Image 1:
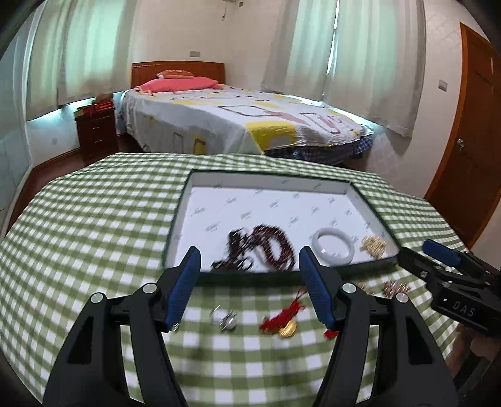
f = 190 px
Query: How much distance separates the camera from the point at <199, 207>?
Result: Maybe 12 inches.
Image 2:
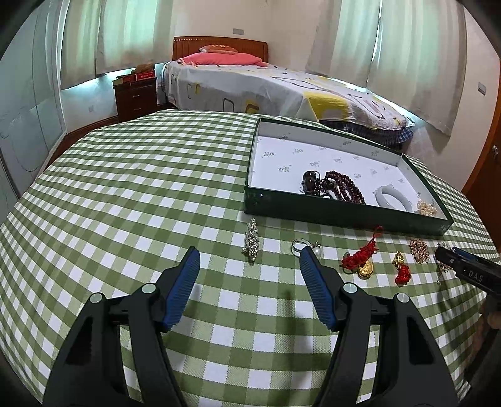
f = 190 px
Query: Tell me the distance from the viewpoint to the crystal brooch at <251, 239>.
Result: Looks like 7 inches.
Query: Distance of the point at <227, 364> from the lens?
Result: It's 4 inches away.
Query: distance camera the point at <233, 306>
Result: Roughly 5 inches from the viewpoint.
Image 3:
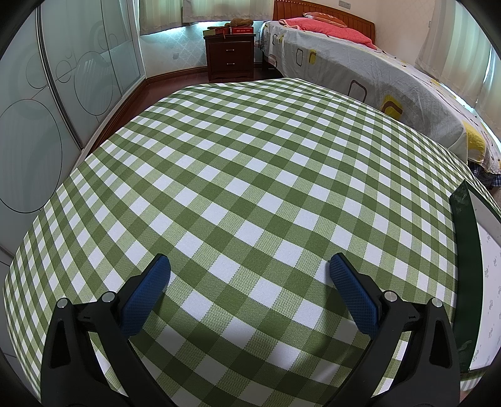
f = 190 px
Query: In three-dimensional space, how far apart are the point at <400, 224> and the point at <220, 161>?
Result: Roughly 7 inches.
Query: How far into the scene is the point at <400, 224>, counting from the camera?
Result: Roughly 5 inches from the viewpoint.
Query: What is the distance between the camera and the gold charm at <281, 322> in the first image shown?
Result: Estimated at 6 inches.
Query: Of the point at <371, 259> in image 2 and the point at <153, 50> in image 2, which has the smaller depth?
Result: Should be the point at <371, 259> in image 2.
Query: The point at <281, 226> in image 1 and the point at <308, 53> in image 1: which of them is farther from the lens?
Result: It's the point at <308, 53> in image 1.
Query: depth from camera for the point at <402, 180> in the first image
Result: Roughly 52 inches.
